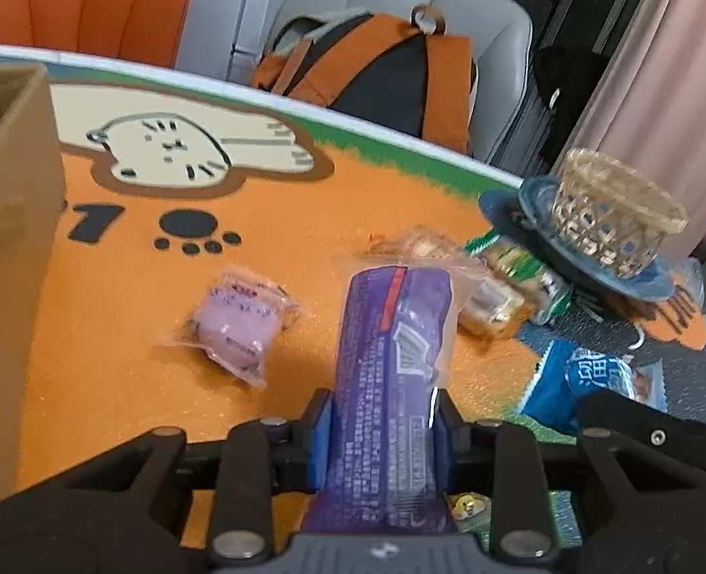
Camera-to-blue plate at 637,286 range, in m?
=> 0.332 m
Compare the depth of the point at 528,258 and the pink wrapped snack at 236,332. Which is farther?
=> the point at 528,258
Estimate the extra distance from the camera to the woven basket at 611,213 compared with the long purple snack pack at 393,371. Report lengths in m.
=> 0.178 m
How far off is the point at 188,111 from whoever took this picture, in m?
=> 0.391 m
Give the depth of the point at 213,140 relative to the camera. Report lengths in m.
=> 0.364 m
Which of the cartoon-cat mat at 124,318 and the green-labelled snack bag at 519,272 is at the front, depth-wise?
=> the cartoon-cat mat
